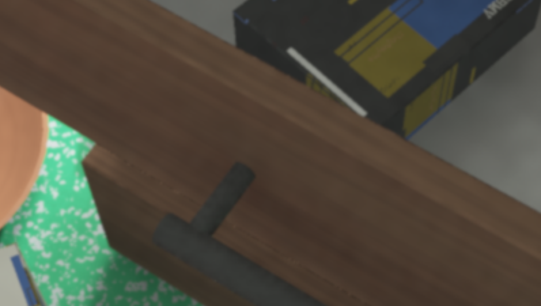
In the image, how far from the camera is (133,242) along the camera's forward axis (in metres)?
0.634

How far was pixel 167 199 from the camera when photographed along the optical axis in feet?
1.875

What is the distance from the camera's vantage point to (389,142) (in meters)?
0.340

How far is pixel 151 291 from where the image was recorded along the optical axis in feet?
2.173

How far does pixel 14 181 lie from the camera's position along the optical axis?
67.7 cm

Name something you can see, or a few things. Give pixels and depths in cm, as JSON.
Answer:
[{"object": "box", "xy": [393, 11], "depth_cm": 44.1}]
